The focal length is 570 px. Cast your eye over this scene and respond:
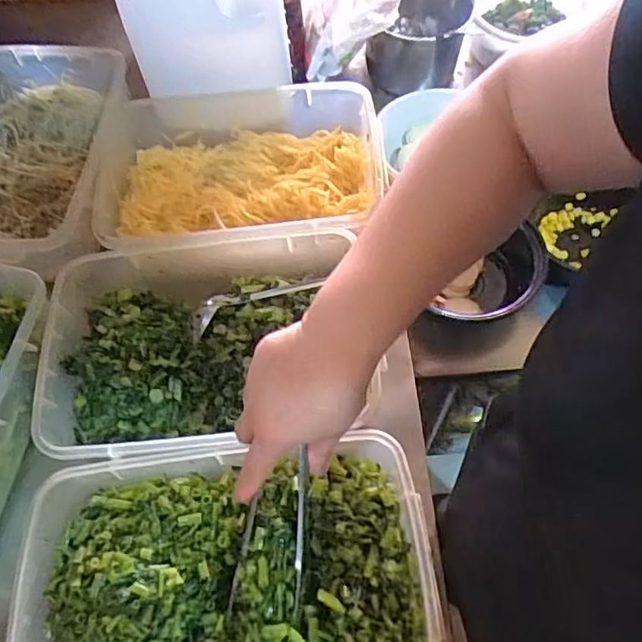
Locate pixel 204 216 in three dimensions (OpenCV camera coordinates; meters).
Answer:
(-0.134, -0.120, 0.657)

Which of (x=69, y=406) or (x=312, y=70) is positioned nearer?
(x=69, y=406)

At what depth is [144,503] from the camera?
47.3 centimetres

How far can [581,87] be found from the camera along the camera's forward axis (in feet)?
1.04

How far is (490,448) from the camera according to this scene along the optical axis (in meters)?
0.44

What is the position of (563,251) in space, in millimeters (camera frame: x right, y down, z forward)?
(291, -83, 687)

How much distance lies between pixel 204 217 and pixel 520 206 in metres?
0.39

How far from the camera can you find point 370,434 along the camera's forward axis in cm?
46.7

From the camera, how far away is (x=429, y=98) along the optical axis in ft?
2.43

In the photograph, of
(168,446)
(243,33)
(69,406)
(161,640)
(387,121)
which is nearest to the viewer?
(161,640)

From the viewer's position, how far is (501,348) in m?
0.66

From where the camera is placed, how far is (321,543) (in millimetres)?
461

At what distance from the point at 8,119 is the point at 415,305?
0.66 meters

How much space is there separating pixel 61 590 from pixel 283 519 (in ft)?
0.58

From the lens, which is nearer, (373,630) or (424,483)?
(373,630)

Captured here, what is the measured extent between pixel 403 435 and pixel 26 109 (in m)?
0.65

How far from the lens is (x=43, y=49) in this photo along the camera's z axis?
72.6 centimetres

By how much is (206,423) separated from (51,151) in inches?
16.90

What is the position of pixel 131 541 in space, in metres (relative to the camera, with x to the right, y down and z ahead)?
(-0.149, 0.174, 0.451)

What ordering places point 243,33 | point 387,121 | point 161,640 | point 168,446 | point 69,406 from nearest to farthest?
point 161,640 → point 168,446 → point 69,406 → point 243,33 → point 387,121

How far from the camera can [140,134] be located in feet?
2.32

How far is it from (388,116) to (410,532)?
0.52 m

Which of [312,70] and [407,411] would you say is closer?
[407,411]
